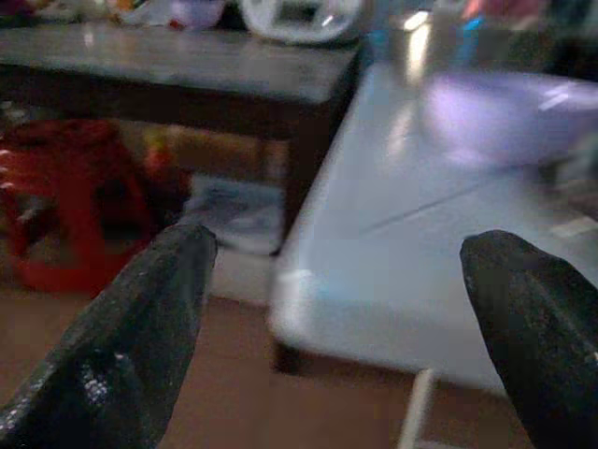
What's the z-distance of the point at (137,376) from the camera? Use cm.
6.2 cm or so.
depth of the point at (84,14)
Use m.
1.077 m or so.
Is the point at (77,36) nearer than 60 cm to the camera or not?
no
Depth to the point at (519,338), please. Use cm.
Roughly 7.6 cm.
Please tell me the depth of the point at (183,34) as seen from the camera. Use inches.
About 37.0 in.
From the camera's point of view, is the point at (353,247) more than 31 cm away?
no
